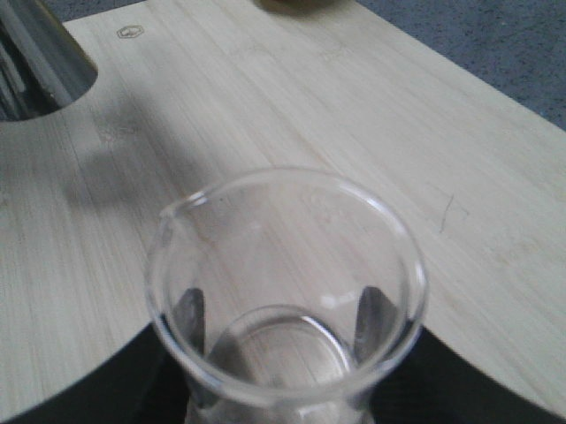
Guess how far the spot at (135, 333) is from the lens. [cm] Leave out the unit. 14
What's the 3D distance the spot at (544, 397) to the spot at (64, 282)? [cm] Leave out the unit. 15
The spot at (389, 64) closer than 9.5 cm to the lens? No.
